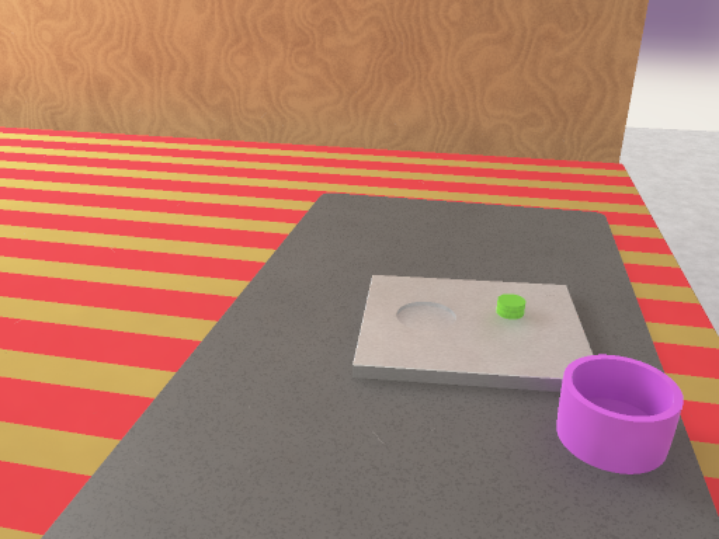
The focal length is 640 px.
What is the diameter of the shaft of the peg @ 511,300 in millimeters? 18
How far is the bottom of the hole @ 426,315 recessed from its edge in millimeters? 3
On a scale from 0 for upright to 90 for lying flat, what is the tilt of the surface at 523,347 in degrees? 90
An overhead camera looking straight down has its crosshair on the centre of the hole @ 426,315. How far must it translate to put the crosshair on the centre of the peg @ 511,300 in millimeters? 55
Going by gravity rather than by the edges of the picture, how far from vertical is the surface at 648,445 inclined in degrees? 1
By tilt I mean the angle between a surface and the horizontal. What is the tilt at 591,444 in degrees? 88
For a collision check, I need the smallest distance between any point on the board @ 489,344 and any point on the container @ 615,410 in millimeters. 8
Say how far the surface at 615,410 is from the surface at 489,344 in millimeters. 80
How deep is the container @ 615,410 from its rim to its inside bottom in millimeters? 24
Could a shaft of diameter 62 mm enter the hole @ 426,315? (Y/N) N
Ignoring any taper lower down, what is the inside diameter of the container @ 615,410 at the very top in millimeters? 46
